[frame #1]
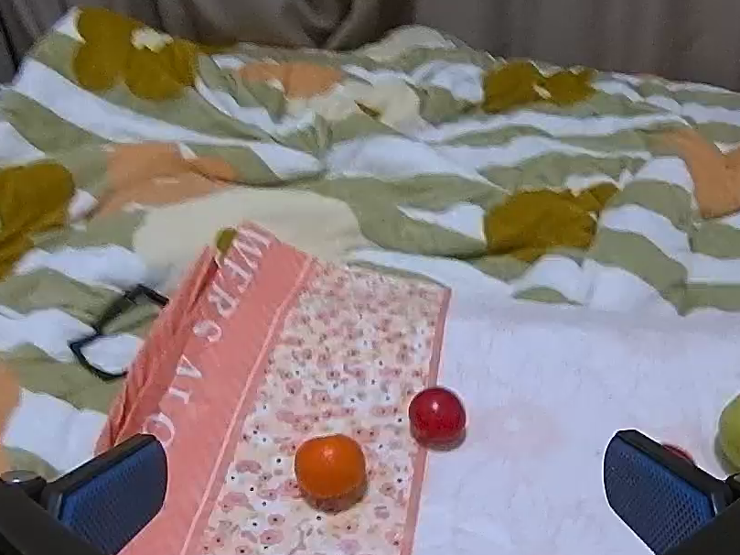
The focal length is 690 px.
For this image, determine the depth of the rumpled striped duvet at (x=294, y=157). 101 centimeters
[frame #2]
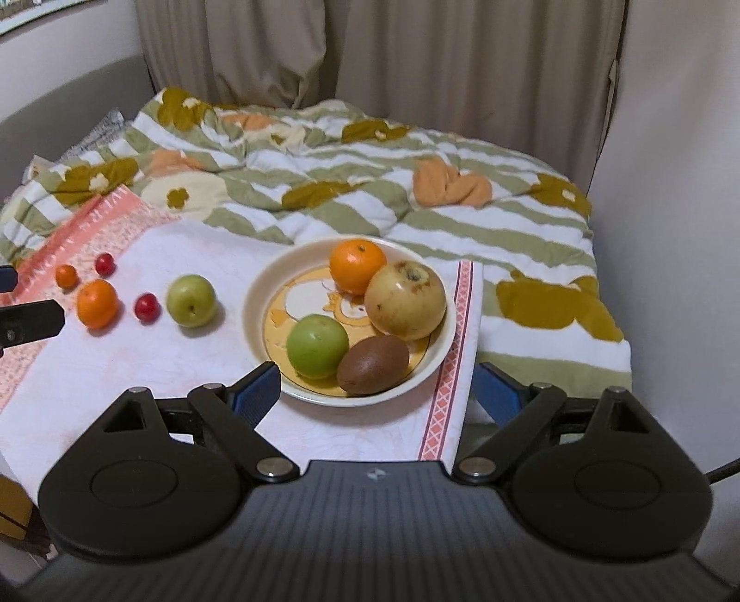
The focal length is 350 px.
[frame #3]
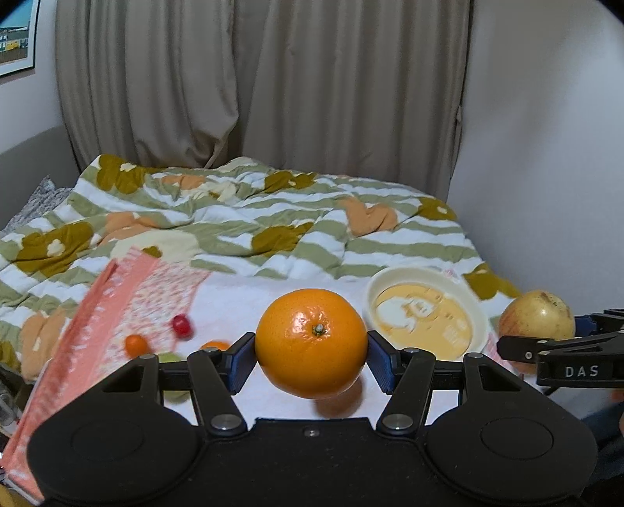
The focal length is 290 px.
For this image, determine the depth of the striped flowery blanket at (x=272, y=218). 98 centimeters
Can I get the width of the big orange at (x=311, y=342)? 5 centimeters
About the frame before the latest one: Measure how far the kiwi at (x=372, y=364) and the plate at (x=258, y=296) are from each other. 15 centimeters
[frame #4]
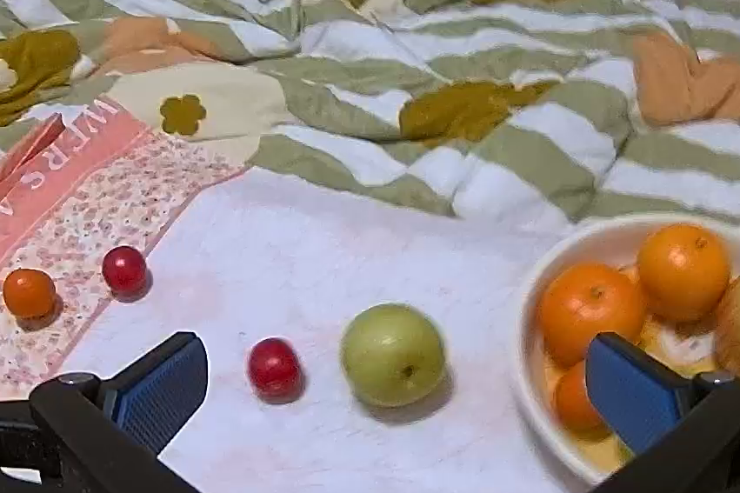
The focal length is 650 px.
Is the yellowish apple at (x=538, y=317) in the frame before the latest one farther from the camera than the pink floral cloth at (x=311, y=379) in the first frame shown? No
